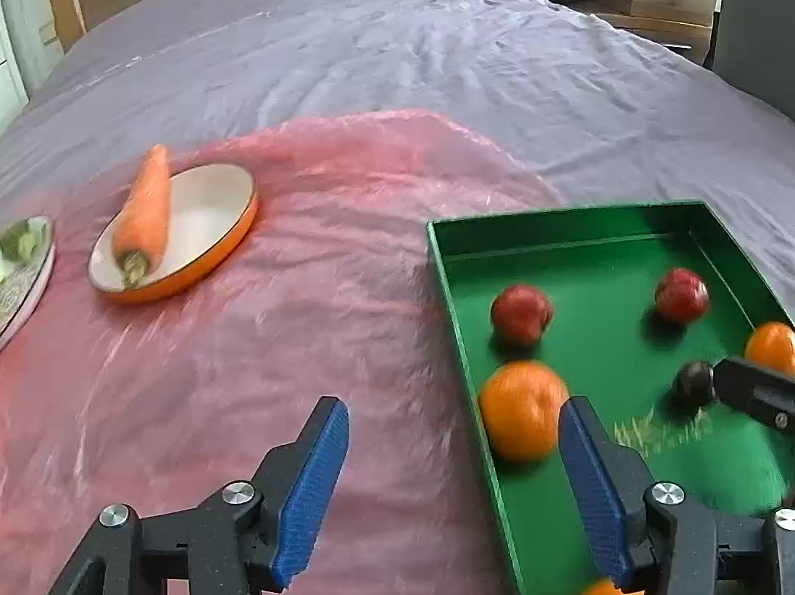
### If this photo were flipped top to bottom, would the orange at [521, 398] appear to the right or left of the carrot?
right

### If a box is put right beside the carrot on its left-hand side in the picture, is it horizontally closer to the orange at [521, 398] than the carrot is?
no

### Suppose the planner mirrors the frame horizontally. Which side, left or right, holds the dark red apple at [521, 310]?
left

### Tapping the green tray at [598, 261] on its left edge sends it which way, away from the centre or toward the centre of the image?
away from the centre

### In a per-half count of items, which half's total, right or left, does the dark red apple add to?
right

